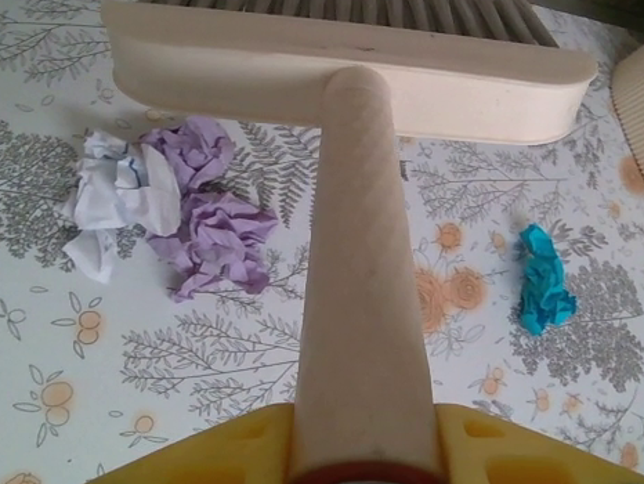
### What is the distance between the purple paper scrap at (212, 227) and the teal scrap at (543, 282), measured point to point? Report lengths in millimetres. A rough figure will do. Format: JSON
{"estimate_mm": 231}

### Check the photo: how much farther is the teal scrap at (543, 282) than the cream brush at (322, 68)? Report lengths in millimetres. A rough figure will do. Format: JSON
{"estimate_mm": 216}

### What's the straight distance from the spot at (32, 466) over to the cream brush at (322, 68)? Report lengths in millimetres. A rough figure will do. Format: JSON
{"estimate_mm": 223}

